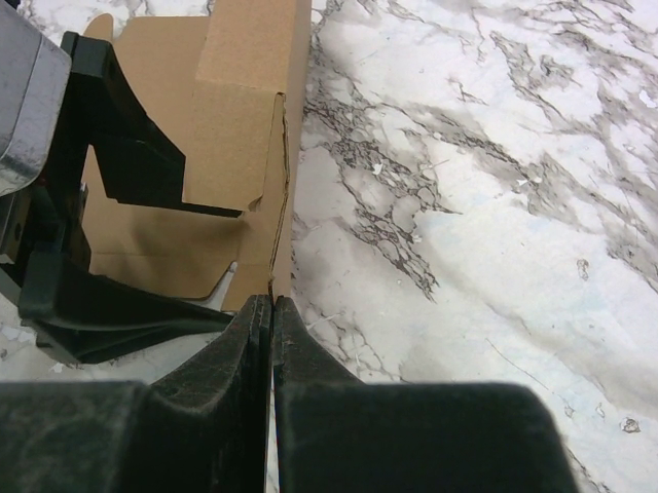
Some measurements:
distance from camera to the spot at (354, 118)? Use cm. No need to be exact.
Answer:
Approximately 31 cm.
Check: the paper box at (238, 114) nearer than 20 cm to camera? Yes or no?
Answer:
Yes.
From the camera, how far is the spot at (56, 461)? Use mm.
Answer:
Approximately 28 mm.
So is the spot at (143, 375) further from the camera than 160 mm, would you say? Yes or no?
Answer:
Yes.
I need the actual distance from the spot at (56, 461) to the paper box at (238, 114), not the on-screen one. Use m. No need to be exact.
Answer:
Approximately 0.13 m.
